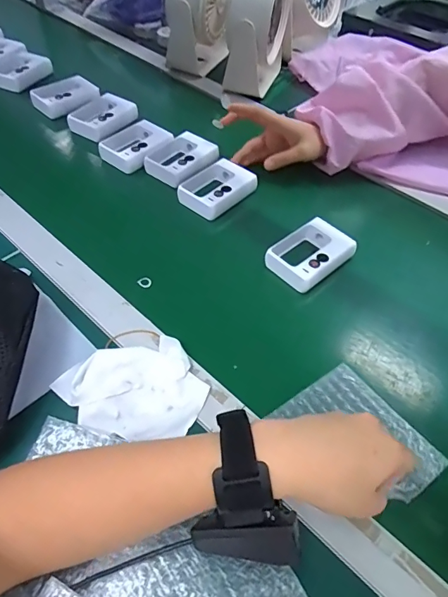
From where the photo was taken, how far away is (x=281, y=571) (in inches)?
12.15

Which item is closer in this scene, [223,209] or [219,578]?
[219,578]

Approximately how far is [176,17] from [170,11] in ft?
0.05

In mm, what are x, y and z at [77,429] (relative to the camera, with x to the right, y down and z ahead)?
(-124, 111, 363)

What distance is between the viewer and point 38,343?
1.297ft

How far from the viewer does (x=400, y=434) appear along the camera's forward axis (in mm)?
380

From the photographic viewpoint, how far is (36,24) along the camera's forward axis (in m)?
0.97

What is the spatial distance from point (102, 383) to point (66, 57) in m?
0.95

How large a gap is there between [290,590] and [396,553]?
0.09 meters

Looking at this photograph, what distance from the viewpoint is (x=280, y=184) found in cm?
61.2

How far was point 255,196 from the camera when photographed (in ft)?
1.95

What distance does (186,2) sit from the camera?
68.9 cm

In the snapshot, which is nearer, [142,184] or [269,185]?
[269,185]

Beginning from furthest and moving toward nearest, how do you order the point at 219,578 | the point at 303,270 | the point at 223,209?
the point at 223,209 → the point at 303,270 → the point at 219,578

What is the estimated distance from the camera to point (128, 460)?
286 millimetres

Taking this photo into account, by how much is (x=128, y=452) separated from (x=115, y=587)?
0.09m

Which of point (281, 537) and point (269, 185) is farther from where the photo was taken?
point (269, 185)

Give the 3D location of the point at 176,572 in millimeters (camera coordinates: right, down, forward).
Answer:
(-34, 194, 303)

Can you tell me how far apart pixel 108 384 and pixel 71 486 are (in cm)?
11.7

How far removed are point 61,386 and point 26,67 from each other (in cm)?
60.0

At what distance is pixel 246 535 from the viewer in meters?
0.28

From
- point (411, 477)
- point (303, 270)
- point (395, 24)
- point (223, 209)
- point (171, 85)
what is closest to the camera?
point (411, 477)

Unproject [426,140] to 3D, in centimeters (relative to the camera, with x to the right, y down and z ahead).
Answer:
(29.9, -23.4, 63.3)
